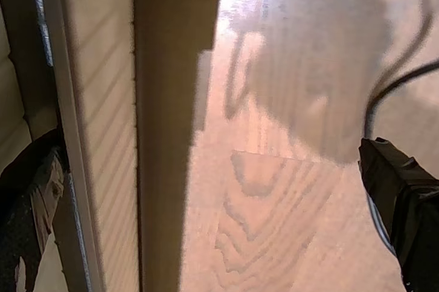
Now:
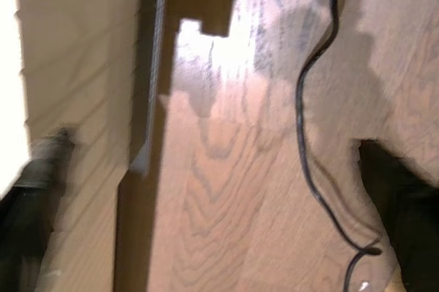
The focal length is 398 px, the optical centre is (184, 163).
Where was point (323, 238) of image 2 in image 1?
[385, 271]
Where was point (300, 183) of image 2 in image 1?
[360, 218]
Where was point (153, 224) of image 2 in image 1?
[180, 262]
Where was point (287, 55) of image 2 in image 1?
[353, 74]
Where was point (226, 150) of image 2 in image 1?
[268, 187]
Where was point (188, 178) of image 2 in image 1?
[220, 217]
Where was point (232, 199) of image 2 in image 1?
[275, 236]
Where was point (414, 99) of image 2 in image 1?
out of view
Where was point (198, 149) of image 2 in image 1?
[231, 187]
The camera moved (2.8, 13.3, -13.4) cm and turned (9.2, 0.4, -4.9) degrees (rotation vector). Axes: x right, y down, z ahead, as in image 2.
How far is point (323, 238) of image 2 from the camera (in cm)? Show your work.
Same point in image 1: (385, 271)
Lens distortion: small
With the camera's turn undone = (385, 271) rotated by (-9.2, -0.4, 4.9) degrees = (381, 361)
Parallax in y = 361 − 238 = 123 px
Pixels from centre = 361 − 163 = 198 px
Depth = (focal length × move down − pixels from centre × move ahead) ÷ parallax = (398 × 13.3 − 198 × (-13.4)) ÷ 123 = (5293.4 − (-2653.2)) ÷ 123 = 7946.6 ÷ 123 = 64.6 cm
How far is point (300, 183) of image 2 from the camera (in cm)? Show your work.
Same point in image 1: (360, 218)
Lens distortion: small
With the camera's turn undone = (360, 218) rotated by (-9.2, -0.4, 4.9) degrees = (355, 300)
Parallax in y = 300 − 183 = 117 px
Pixels from centre = 300 − 163 = 137 px
Depth = (focal length × move down − pixels from centre × move ahead) ÷ parallax = (398 × 13.3 − 137 × (-13.4)) ÷ 117 = (5293.4 − (-1835.8)) ÷ 117 = 7129.2 ÷ 117 = 60.9 cm
